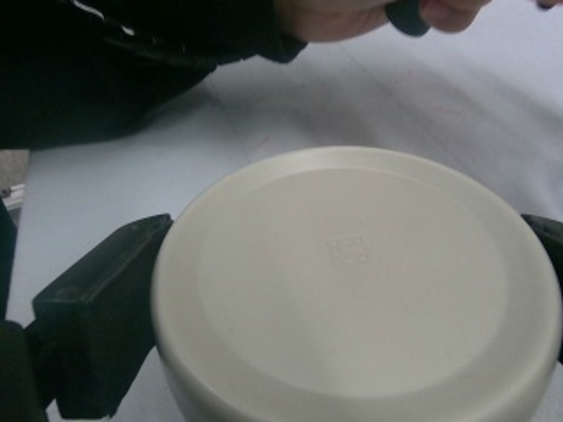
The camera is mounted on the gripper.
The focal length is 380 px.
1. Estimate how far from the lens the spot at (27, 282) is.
~15.8 centimetres
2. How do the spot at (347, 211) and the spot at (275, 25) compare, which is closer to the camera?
The spot at (347, 211)
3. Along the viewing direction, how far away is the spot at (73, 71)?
~19.9 centimetres
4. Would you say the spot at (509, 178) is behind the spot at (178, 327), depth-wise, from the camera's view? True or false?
True
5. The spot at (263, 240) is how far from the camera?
~7.9 centimetres
